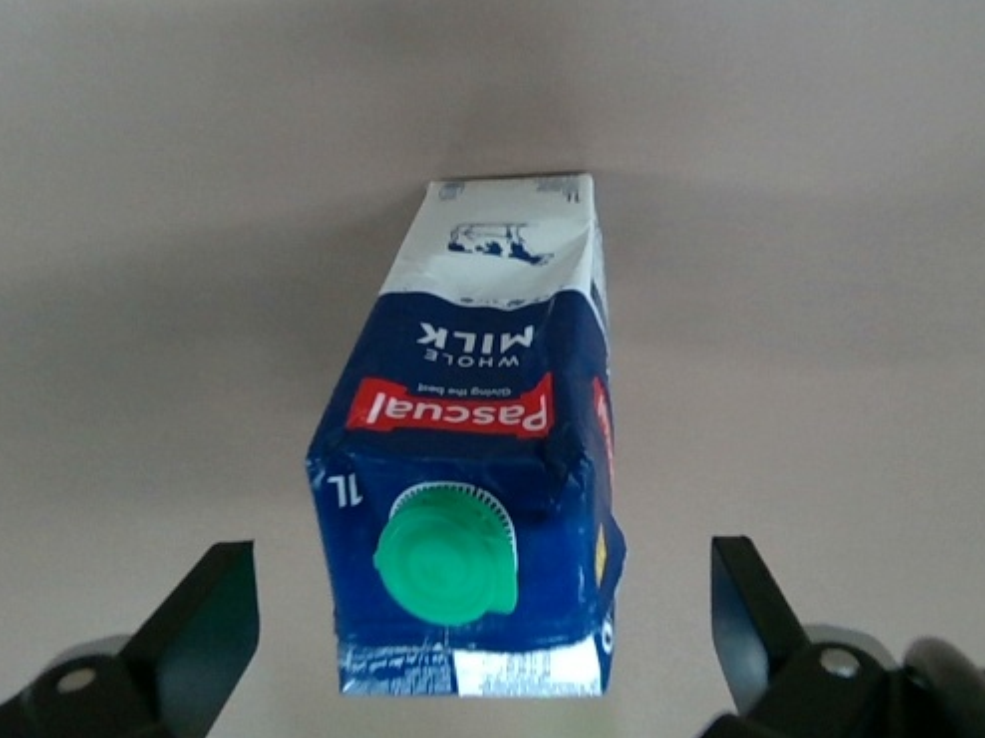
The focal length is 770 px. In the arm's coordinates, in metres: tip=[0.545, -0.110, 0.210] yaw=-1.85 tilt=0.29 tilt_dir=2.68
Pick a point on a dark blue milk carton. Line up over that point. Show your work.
Dark blue milk carton: pixel (461, 455)
Spot straight below the gripper: (490, 505)
Offset right in the image ≈ -0.008 m
Offset up in the image ≈ 0.007 m
Image right, in the arm's axes = (cos(yaw), sin(yaw)) = (cos(-1.85), sin(-1.85)) = (-0.276, -0.961)
Image up, in the arm's axes = (-sin(yaw), cos(yaw)) = (0.961, -0.276)
Move = offset right × image right + offset up × image up = -0.008 × (-0.276, -0.961) + 0.007 × (0.961, -0.276) = (0.009, 0.006) m
Target = tip + move = (0.545, -0.110) + (0.009, 0.006) = (0.554, -0.104) m
Distance to move = √(0.009² + 0.006²) = 0.011 m
Already lined up (within 0.02 m)? 0.011 < 0.02, so yes
